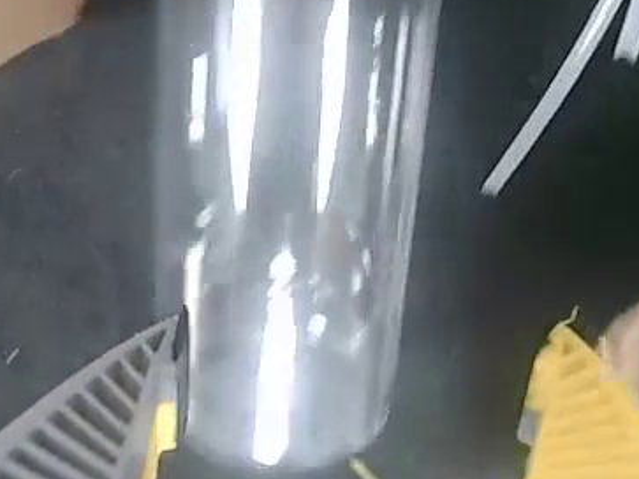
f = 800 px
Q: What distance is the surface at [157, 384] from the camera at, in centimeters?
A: 11.5 cm
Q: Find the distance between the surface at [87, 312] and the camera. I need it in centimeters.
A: 17.1 cm
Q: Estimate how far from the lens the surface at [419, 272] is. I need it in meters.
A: 0.162 m
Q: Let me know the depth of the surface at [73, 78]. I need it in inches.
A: 6.0 in
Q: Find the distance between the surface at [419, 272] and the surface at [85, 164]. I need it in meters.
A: 0.071 m
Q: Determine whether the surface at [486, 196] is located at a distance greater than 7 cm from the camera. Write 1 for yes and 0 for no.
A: 1
